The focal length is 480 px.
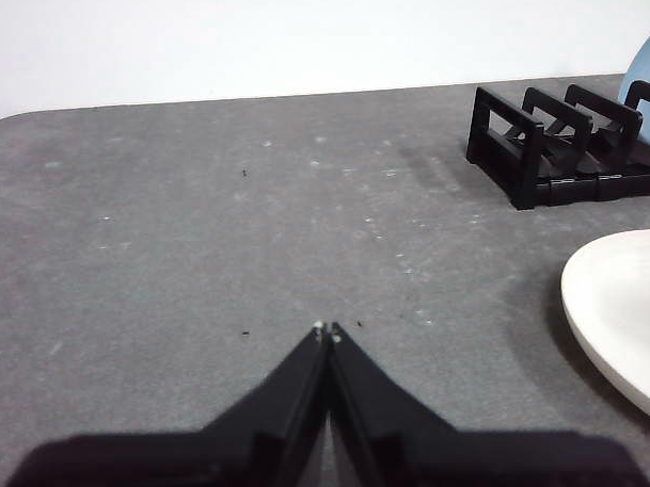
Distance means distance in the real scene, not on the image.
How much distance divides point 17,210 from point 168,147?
0.587ft

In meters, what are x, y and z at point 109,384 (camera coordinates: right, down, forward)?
(-0.123, 0.080, 0.278)

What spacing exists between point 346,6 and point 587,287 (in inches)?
21.71

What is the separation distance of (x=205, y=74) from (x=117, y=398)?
0.565 metres

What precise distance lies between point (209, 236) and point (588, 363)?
0.952 ft

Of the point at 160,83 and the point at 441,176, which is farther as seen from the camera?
the point at 160,83

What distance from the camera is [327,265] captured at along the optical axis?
37.0 centimetres

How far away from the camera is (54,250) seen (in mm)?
394

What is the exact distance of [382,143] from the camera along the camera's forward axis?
0.577 metres

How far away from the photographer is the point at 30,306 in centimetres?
33.7

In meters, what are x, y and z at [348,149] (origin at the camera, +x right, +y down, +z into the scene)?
(0.027, -0.110, 0.563)

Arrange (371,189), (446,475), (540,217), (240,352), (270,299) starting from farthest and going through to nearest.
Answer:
1. (371,189)
2. (540,217)
3. (270,299)
4. (240,352)
5. (446,475)

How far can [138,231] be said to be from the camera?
0.416 metres

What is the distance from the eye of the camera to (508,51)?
0.765 m

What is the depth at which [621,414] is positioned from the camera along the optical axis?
253 millimetres

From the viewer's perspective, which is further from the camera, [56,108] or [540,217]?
[56,108]

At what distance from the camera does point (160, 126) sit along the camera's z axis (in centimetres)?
64.2

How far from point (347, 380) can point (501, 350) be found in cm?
22.5

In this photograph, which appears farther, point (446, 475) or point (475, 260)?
point (475, 260)

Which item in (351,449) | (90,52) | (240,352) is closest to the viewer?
(351,449)

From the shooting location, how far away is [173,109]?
704 mm

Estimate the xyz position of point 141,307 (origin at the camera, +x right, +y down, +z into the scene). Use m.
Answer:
(-0.126, 0.044, 0.334)

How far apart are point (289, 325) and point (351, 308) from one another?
0.044 m
